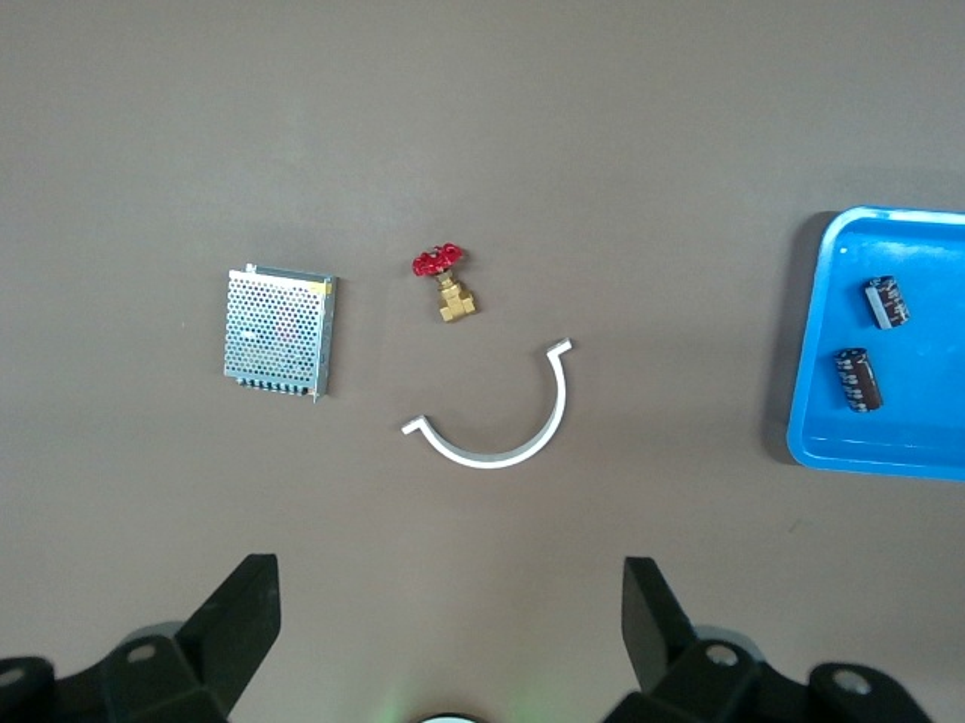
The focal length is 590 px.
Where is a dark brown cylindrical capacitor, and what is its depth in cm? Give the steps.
Pixel: (855, 372)
Edge pixels: (848, 350), (868, 410)
Size in pixels = sqrt((868 - 848)^2 + (410 - 350)^2) = 63 px
True size ≈ 6.5 cm
Distance = focal length * true size / size in pixels = 590 * 6.5 / 63 = 60.9 cm
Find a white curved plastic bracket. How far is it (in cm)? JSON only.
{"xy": [517, 455], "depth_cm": 62.4}
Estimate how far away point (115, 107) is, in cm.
59.5
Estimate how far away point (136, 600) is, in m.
0.697
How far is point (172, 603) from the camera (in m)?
0.696
